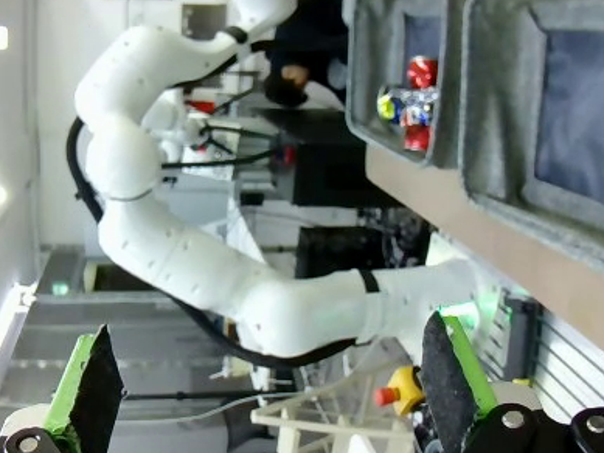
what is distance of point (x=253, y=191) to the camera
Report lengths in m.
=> Roughly 3.184 meters
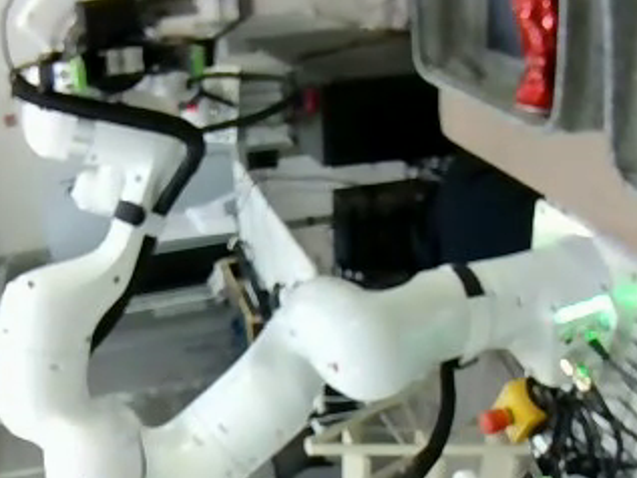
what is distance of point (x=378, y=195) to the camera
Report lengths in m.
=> Roughly 2.943 meters
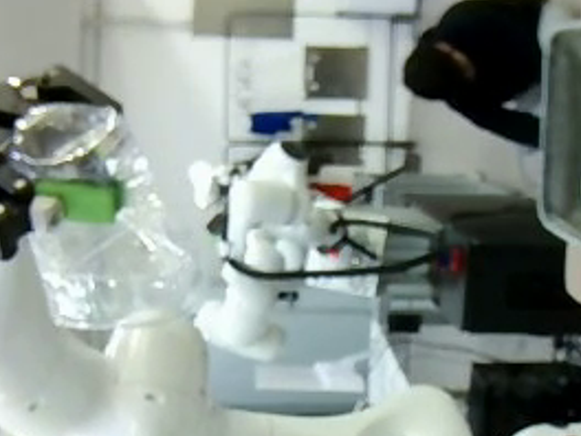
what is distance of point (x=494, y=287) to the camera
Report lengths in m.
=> Roughly 1.904 meters
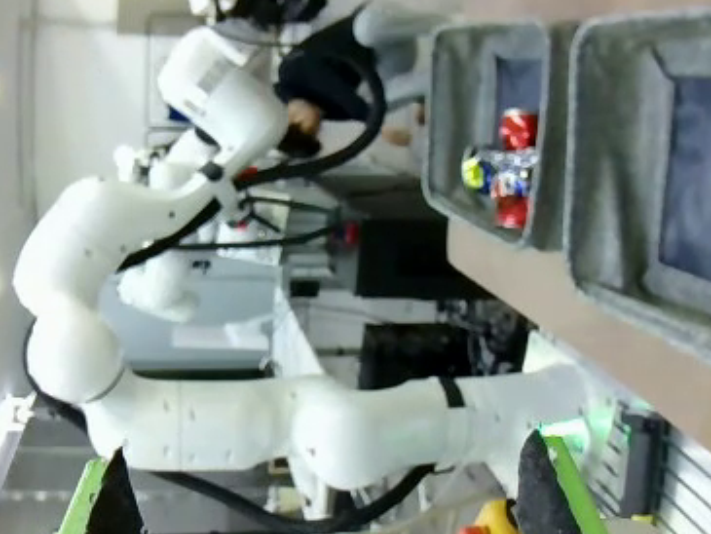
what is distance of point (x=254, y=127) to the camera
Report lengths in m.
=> Roughly 0.886 meters
